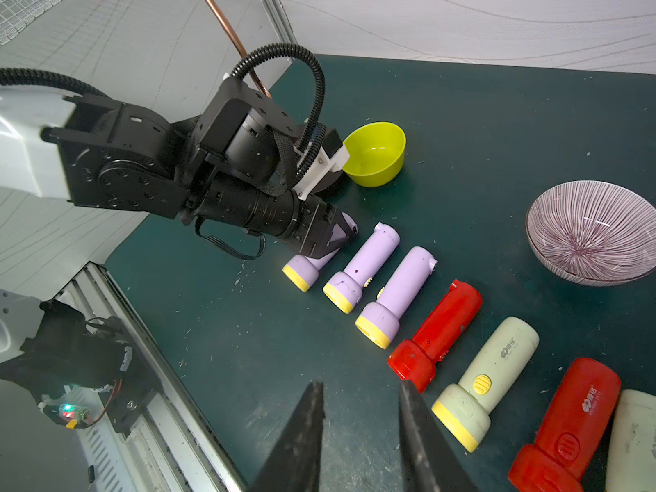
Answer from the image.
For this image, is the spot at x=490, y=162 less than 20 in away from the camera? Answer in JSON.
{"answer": true}

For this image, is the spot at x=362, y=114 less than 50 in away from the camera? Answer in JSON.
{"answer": true}

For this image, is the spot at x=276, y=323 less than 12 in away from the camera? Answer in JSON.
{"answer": false}

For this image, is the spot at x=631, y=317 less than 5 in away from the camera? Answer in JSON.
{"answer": false}

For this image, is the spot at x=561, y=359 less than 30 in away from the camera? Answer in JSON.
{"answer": true}

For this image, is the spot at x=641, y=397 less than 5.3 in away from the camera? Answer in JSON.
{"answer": false}

